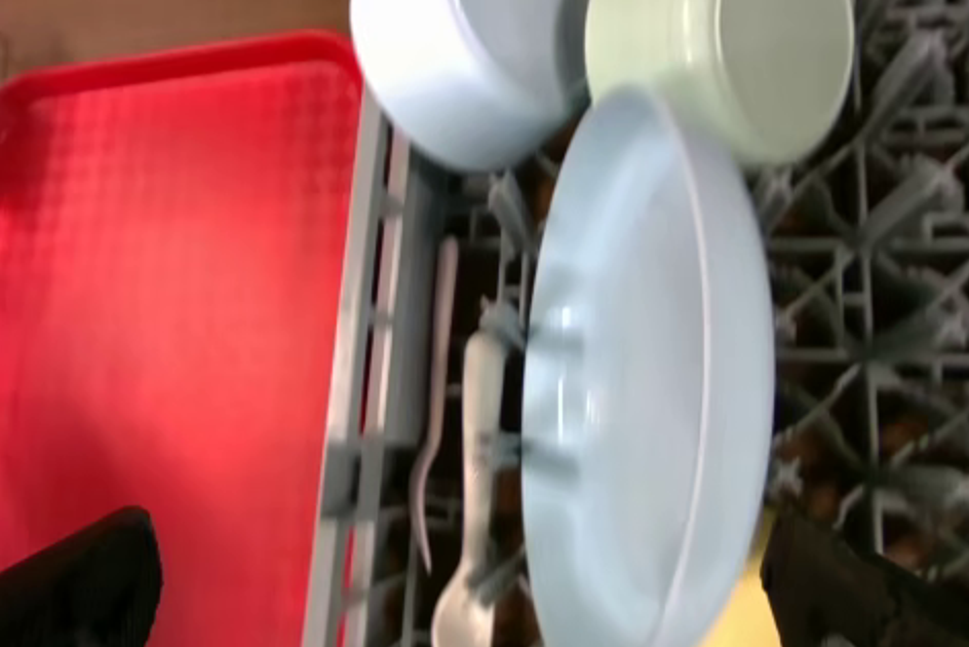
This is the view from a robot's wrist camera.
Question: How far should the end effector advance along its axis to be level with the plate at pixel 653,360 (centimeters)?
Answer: 13.5

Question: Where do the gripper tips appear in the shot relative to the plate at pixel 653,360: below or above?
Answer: below

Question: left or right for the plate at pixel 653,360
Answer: right

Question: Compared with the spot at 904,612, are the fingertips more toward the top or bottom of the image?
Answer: top

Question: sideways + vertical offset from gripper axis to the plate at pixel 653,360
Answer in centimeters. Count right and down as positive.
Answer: (6.8, 4.8)

